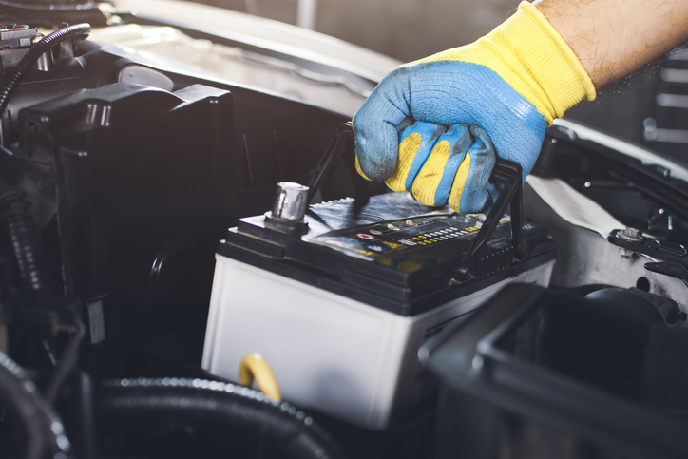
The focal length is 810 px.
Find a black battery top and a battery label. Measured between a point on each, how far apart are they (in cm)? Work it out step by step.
Black battery top: pixel (387, 250), depth: about 65.6 cm
Battery label: pixel (409, 239), depth: about 69.9 cm
Offset in the image plane: about 2.3 cm
Depth offset = 69.9 - 65.6 = 4.3 cm
Total distance = sqrt(offset in the image plane^2 + depth offset^2) = sqrt(2.3^2 + 4.3^2) = 4.9 cm
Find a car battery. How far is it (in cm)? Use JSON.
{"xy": [359, 296], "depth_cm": 61.4}
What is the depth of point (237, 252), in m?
0.662
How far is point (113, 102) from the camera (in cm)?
65.8
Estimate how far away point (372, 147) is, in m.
0.733
